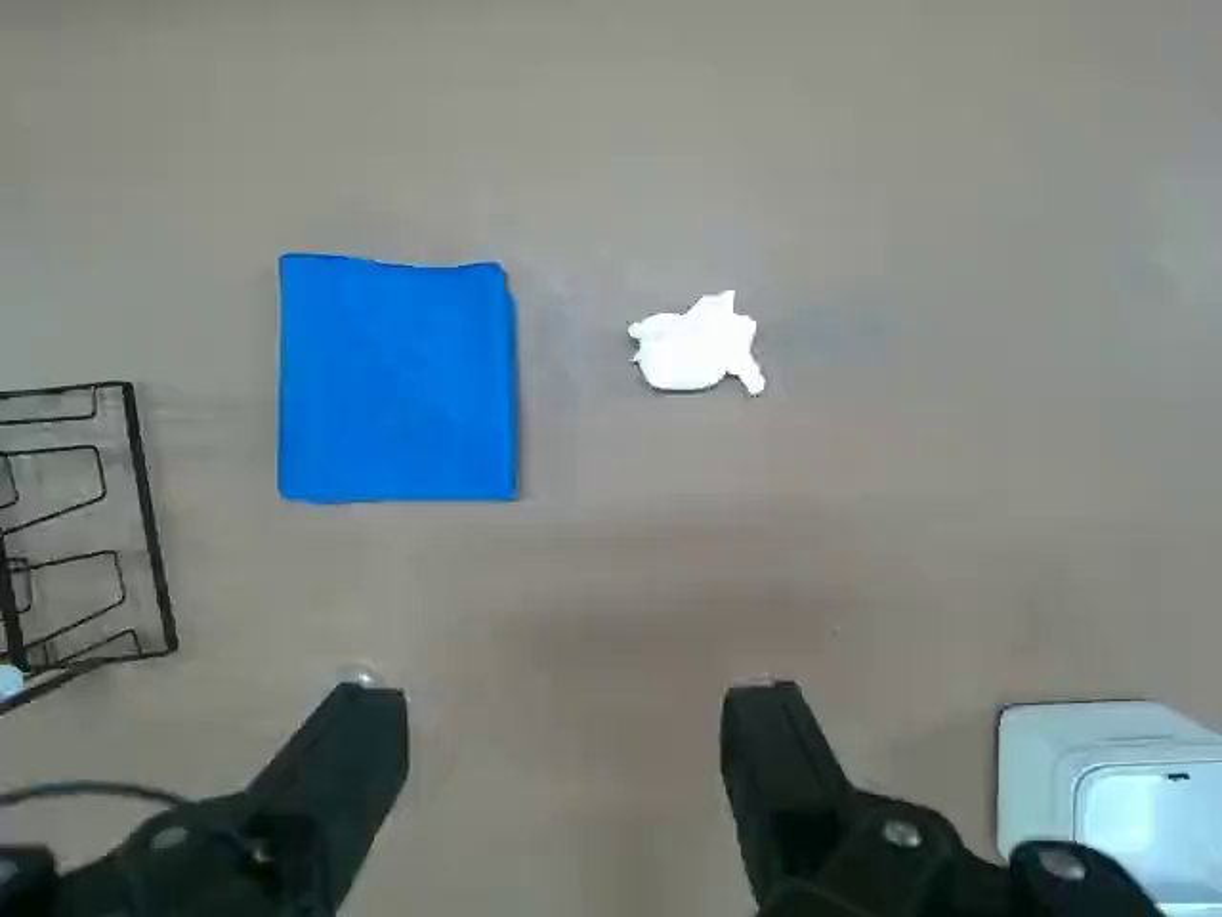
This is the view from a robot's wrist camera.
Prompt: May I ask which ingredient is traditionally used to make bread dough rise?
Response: Yeast

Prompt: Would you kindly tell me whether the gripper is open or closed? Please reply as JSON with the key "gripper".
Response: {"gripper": "open"}

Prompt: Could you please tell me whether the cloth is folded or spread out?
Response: The cloth is neatly folded into a squarish shape.

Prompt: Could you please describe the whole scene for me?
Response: The photo looks down on a plain brownish-grey surface with a blue cloth and a crumpled white item on it. A black wire rack is partly visible at the left edge, and a white container-like object sits in the lower right corner. Two dark gripper parts reach in from the bottom.

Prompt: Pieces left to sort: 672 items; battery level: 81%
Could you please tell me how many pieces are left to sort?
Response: There are 672 items left to sort.

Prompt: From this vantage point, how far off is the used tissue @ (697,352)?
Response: About 57.7 cm

